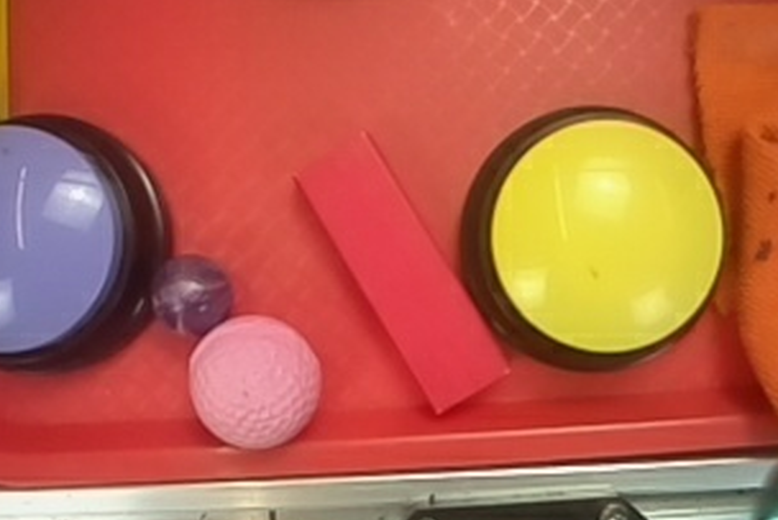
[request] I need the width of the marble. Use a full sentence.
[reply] To fit around the marble, the fingers should spread 1.0 inches.
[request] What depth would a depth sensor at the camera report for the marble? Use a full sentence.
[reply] Seen from the camera, the marble lies at a depth of 10.2 inches.
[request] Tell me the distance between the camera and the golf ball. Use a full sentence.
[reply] In this image, the depth of the golf ball is roughly 9.8 inches.
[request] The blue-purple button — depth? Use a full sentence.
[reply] The distance from the camera to the blue-purple button is 9.7 inches.
